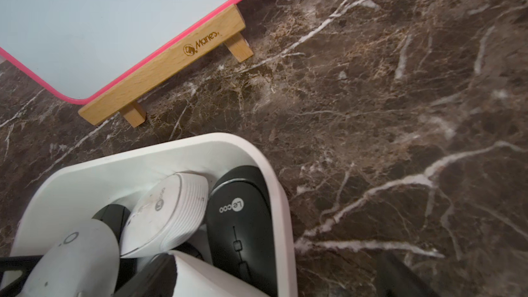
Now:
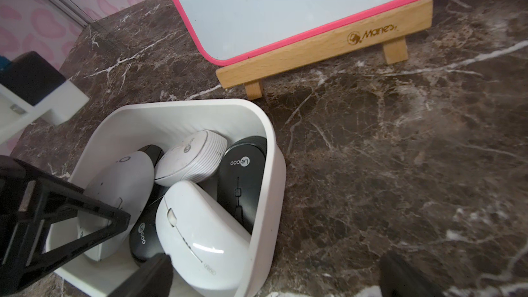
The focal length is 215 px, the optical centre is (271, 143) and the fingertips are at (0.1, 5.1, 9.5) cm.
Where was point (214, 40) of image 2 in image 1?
[67, 82]
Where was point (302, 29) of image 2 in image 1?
[147, 52]
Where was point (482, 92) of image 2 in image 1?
[306, 67]
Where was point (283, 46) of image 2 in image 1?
[133, 71]
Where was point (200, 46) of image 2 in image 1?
[54, 91]
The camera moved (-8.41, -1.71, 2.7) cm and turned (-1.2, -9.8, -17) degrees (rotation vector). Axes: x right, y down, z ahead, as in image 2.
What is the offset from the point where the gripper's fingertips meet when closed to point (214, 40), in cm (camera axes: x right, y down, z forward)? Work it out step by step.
Same point in image 1: (67, 82)
Lens distortion: small
Without the rotation = (67, 82) rotated by (1.2, 9.8, 17) degrees = (149, 39)
Shift in x = 149 - 214 = -65 px
Pixels from centre = 149 - 271 = -122 px
Depth = (focal length · move right - pixels from centre · move ahead) / shift = (215 · (-8.41) - (-122) · 2.7) / (-65) = (-1808.15 - (-329.4)) / (-65) = -1478.75 / (-65) = 22.8 cm
Right of the camera ≈ -6.1 cm
Down from the camera ≈ -10.1 cm
From the fingertips = (right, down, depth) - fingertips = (-6.1, -10.1, 22.8) - (0.1, 5.1, 9.5) = (-6.2, -15.2, 13.3) cm
Between the fingers? no
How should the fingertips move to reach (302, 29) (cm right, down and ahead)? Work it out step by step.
Same point in image 1: (147, 52)
Lens distortion: small
Without the rotation = (147, 52) rotated by (1.2, 9.8, 17) degrees = (220, 28)
Shift in x = 220 - 302 = -82 px
Pixels from centre = 220 - 271 = -51 px
Depth = (focal length · move right - pixels from centre · move ahead) / shift = (215 · (-8.41) - (-51) · 2.7) / (-82) = (-1808.15 - (-137.7)) / (-82) = -1670.45 / (-82) = 20.4 cm
Right of the camera ≈ 3.0 cm
Down from the camera ≈ -10.1 cm
From the fingertips = (right, down, depth) - fingertips = (3.0, -10.1, 20.4) - (0.1, 5.1, 9.5) = (2.9, -15.2, 10.9) cm
Between the fingers? no
